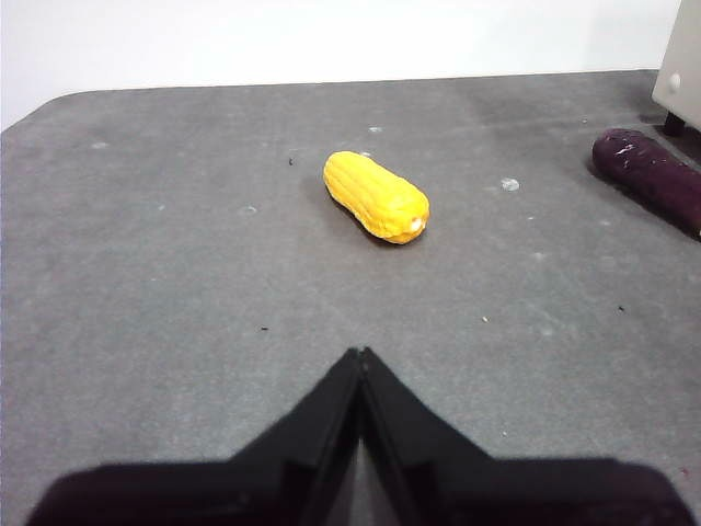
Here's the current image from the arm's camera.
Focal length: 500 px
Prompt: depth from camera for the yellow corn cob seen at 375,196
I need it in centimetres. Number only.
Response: 36.1

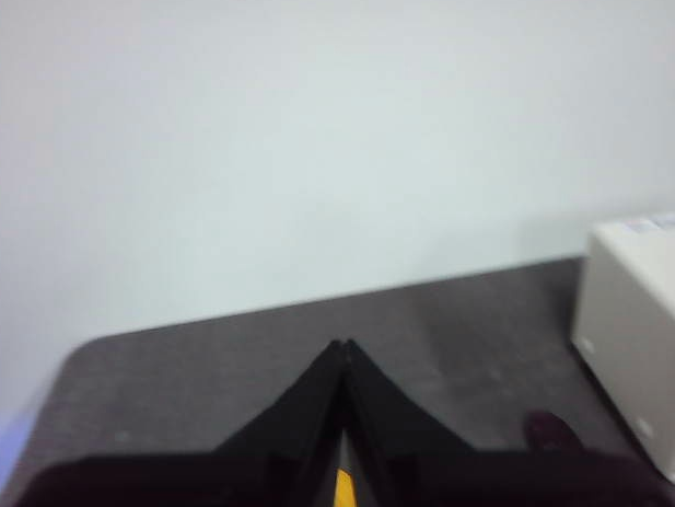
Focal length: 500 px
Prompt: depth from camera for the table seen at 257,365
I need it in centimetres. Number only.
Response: 73.0

